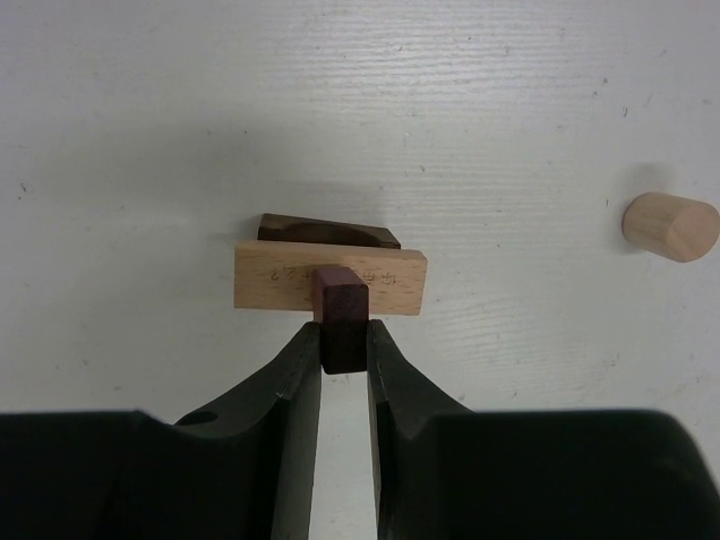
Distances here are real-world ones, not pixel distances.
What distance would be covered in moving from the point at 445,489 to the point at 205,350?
0.697 ft

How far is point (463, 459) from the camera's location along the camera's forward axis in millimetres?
32

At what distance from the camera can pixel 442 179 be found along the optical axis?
0.697ft

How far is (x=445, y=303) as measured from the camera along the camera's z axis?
9.20 inches

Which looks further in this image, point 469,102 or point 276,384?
point 469,102

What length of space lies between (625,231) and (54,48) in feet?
0.895

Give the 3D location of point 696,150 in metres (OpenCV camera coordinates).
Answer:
(0.171, -0.061, 0.225)

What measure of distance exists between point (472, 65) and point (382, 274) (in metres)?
0.103

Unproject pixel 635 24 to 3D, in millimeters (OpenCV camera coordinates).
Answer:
(125, -111, 201)

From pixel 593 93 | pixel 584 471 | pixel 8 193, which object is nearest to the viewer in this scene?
pixel 584 471

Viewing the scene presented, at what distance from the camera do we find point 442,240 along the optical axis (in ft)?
0.729

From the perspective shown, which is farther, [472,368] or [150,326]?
[472,368]

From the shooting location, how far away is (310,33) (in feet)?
0.606

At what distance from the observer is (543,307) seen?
0.243 m

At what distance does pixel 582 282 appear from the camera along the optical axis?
9.48 inches

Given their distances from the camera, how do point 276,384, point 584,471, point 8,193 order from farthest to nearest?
point 8,193 → point 276,384 → point 584,471

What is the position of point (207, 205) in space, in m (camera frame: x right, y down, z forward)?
(-0.069, -0.029, 0.201)

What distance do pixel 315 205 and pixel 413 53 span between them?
0.079 metres

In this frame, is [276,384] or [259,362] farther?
[259,362]

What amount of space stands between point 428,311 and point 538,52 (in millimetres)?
132

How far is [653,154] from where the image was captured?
0.730ft

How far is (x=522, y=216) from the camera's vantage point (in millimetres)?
224

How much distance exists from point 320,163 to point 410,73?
0.182ft
